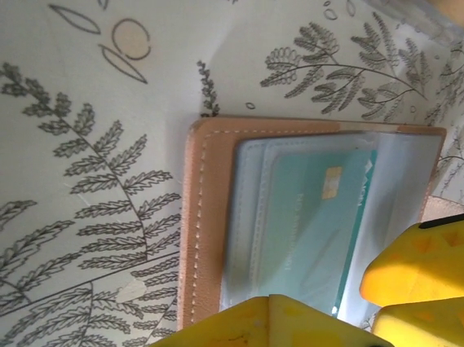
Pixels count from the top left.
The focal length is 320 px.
So, is the teal credit card at (x=318, y=189) currently right of my fingers? True or false?
Answer: true
the move from the wallet at (x=263, y=175) to the teal credit card at (x=318, y=189) in camera left/right, up/down, forward/back? Answer in millimetres. No need to be exact.
Answer: 18 millimetres right; 3 millimetres down; 18 millimetres forward
